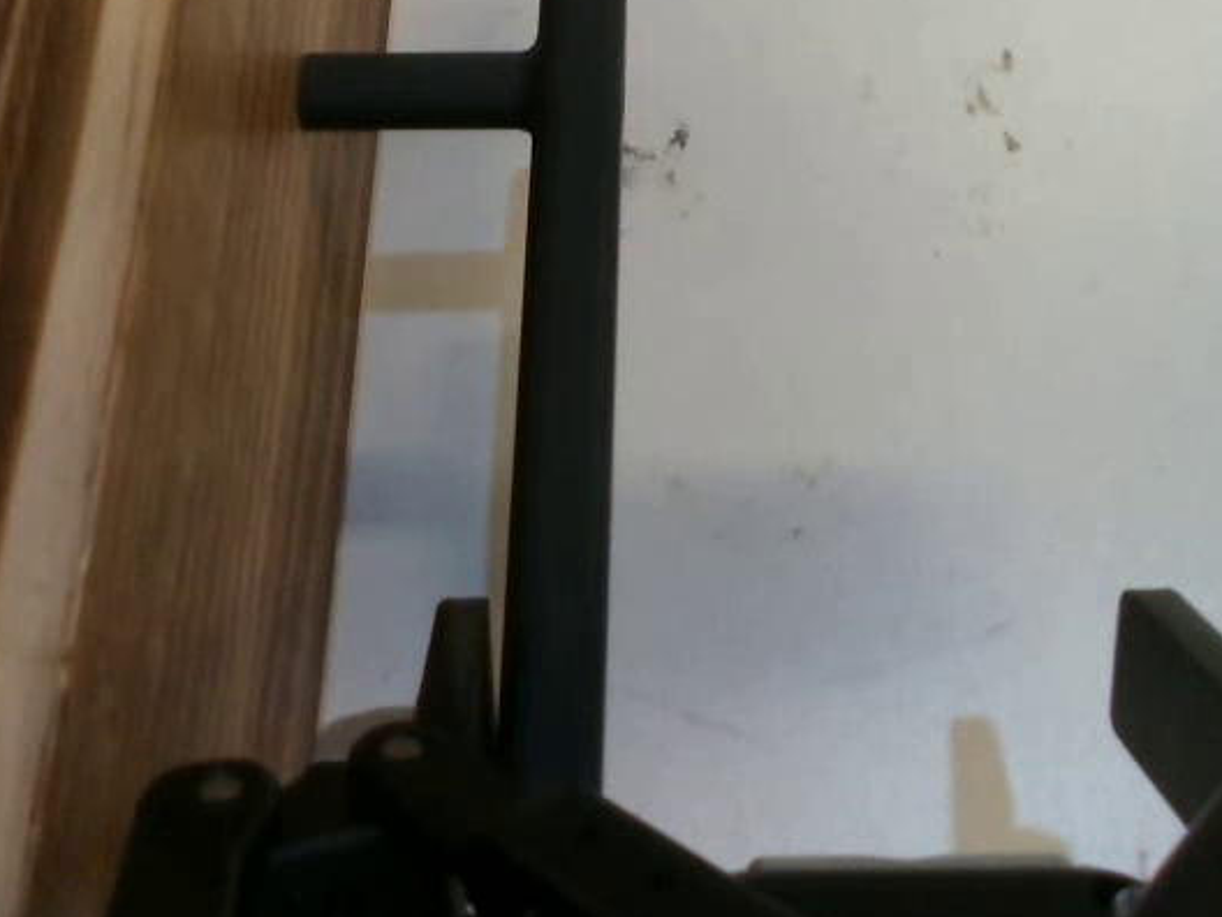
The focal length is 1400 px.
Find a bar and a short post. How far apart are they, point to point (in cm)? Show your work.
Bar: at (565, 343), depth ~ 20.8 cm
Short post: at (406, 89), depth ~ 23.7 cm
Gap in the image plane ~ 5.1 cm
Depth gap = 23.7 - 20.8 = 2.9 cm
Straight-line distance = sqrt(gap in the image plane**2 + depth gap**2) = sqrt(5.1**2 + 2.9**2) = 5.9 cm
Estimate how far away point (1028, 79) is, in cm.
29.5
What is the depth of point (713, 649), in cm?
25.9
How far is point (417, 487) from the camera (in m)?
0.278
